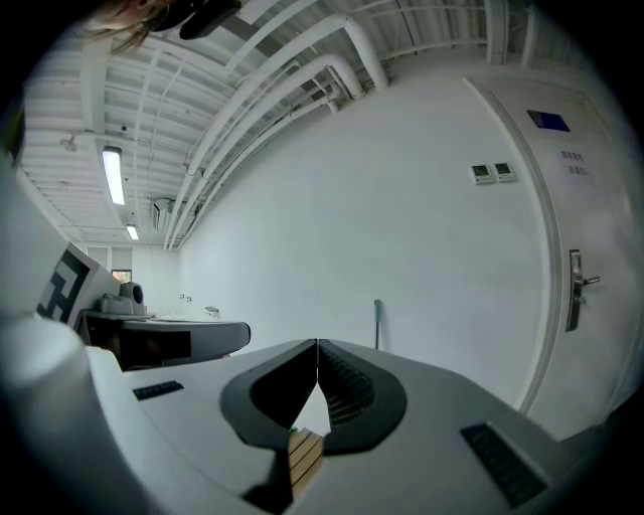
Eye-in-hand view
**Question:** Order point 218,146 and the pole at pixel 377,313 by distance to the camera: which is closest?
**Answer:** pole at pixel 377,313

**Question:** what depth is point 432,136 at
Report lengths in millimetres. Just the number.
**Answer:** 489

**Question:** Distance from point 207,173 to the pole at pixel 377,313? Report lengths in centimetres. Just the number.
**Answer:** 199.0

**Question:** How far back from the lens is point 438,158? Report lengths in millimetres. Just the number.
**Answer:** 487

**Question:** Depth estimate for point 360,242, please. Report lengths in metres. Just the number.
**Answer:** 0.690

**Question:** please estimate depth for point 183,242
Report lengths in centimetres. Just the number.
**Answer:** 295.2

